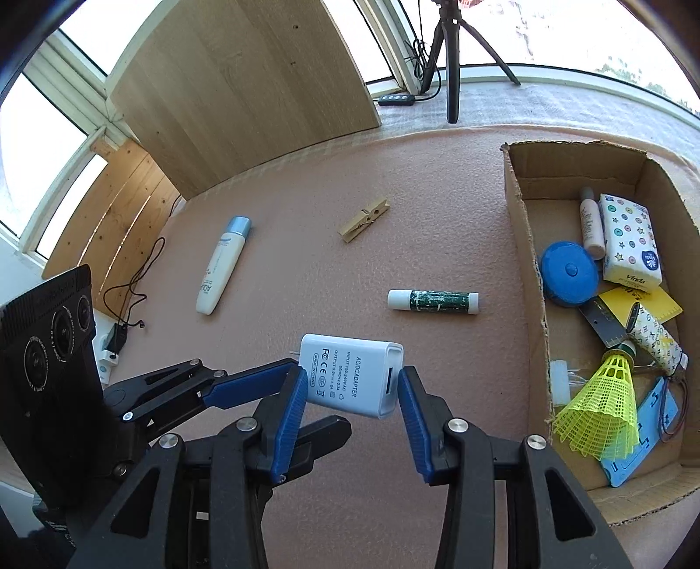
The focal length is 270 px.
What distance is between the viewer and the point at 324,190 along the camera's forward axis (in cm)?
32.6

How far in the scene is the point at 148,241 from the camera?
57.5 centimetres

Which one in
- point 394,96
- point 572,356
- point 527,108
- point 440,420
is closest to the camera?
point 440,420

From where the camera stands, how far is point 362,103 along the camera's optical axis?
12.65 inches

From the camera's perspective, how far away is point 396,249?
24.3 cm

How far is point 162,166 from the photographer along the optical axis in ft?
1.637

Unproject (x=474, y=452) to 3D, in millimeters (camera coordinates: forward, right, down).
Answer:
(62, 35, 42)

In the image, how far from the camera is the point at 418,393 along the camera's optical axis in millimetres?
94

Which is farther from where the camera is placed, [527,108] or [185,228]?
[185,228]

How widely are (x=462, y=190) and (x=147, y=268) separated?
694 mm

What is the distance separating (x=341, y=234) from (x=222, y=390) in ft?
0.611

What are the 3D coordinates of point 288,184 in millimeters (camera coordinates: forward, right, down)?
(374, -94, -179)

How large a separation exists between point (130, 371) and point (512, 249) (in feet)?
2.109

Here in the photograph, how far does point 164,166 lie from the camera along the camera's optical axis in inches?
19.64

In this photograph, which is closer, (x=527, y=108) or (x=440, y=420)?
(x=440, y=420)

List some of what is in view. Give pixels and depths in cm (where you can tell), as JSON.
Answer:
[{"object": "open cardboard box", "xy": [525, 245]}, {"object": "white rectangular plug-in power adapter", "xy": [350, 377], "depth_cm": 11.5}, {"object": "pink tabletop", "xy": [306, 219], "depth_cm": 31.6}]

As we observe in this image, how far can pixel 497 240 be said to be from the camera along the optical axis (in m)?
0.201

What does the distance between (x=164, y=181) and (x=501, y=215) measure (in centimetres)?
83.6
